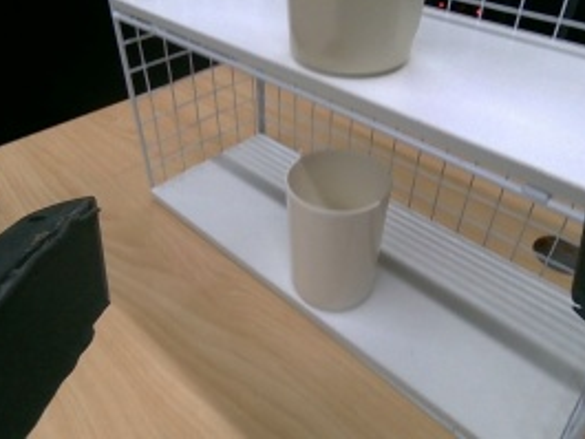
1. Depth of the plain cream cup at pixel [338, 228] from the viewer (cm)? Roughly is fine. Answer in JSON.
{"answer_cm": 30}
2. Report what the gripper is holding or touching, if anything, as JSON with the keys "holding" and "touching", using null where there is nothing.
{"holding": null, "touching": null}
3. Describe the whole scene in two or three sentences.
A white two-tier shelf with wire grid sides stands on a light wood-grain surface, with one plain cream cup on its lower level and another cream container, cut off by the top of the photo, on its upper level. Dark gripper fingers show at the left and right edges, and the background beyond the table is mostly black.
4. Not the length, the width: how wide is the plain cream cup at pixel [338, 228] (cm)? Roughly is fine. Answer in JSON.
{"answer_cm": 6}
